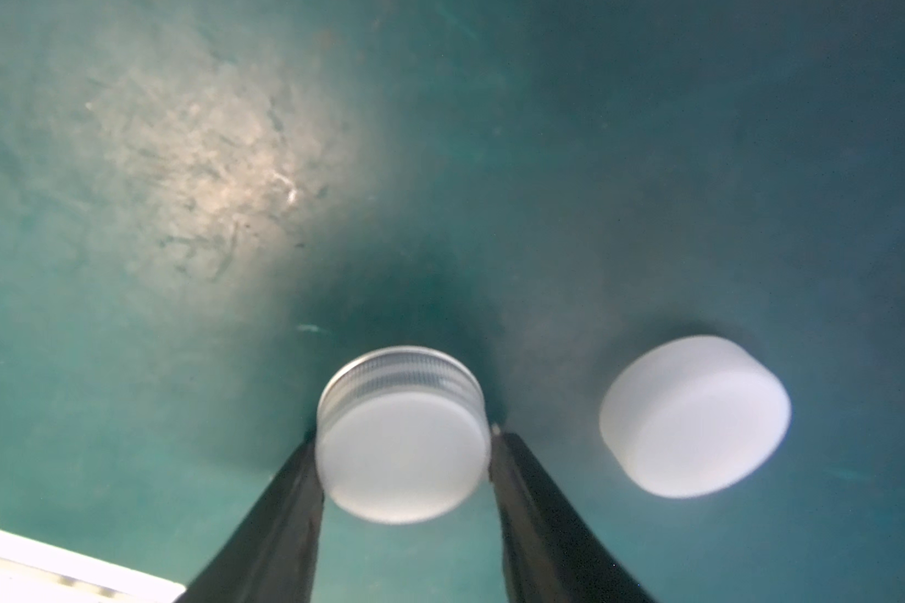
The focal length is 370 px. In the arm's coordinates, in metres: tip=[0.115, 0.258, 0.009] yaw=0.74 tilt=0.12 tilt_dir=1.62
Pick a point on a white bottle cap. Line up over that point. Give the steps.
White bottle cap: at (401, 439)
Going straight down, the gripper lands at: (402, 463)
Gap right in the picture ~ -0.001 m
Gap up in the picture ~ 0.018 m
Picture right, in the arm's axes = (cos(yaw), sin(yaw)) = (cos(0.74), sin(0.74)) = (0.738, 0.674)
Picture up, in the arm's axes = (-sin(yaw), cos(yaw)) = (-0.674, 0.738)
Move = gap right * picture right + gap up * picture up = -0.001 * (0.738, 0.674) + 0.018 * (-0.674, 0.738) = (-0.013, 0.013) m
Target = tip + move = (0.115, 0.258) + (-0.013, 0.013) = (0.102, 0.271) m
Length of the move = sqrt((-0.013)**2 + 0.013**2) = 0.018 m
Lined up before the move (within 0.02 m)? 0.018 < 0.02, so yes
